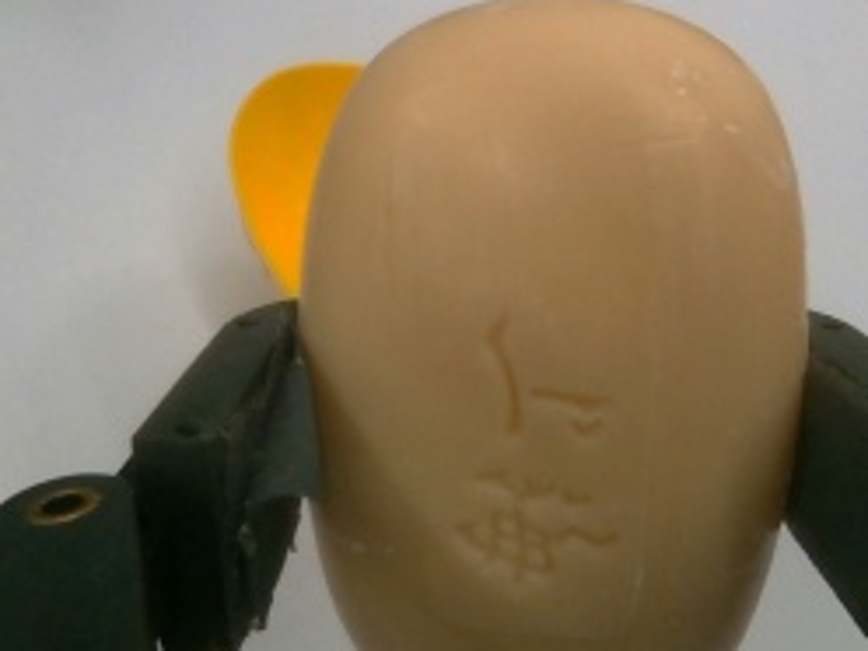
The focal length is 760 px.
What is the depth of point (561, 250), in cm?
7.3
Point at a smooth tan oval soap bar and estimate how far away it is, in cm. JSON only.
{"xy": [554, 302], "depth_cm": 7.4}
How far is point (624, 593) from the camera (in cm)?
7.9
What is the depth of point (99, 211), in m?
0.26
